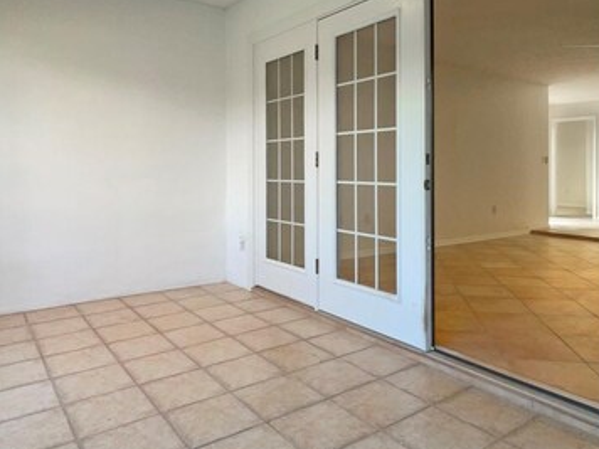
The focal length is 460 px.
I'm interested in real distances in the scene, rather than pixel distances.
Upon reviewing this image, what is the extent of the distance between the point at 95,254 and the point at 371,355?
2.51 m

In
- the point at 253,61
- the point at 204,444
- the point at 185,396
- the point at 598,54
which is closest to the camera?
the point at 204,444

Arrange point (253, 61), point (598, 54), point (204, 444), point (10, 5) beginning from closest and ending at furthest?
1. point (204, 444)
2. point (10, 5)
3. point (253, 61)
4. point (598, 54)

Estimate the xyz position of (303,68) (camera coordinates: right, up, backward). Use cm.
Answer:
(4, 124, -360)

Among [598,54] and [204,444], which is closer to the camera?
[204,444]

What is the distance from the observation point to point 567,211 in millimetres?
10155

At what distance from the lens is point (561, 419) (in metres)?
2.03

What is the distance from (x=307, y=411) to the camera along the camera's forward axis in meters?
2.16

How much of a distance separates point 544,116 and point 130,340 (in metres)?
7.59

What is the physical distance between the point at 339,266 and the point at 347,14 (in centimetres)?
177

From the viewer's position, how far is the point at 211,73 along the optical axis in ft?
14.5

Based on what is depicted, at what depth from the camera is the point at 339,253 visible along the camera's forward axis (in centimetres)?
338

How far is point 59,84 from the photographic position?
370 cm

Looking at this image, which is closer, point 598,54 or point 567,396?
point 567,396

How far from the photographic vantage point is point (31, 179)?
12.0 ft

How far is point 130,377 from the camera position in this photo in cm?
256

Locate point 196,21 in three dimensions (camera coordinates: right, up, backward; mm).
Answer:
(-956, 1914, -4296)

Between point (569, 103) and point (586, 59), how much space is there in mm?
3999

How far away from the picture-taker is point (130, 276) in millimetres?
4171

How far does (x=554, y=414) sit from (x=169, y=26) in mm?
4081

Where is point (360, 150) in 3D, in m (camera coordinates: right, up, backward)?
(0.43, 0.52, -3.14)

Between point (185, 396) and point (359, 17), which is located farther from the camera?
point (359, 17)

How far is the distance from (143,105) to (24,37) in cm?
97
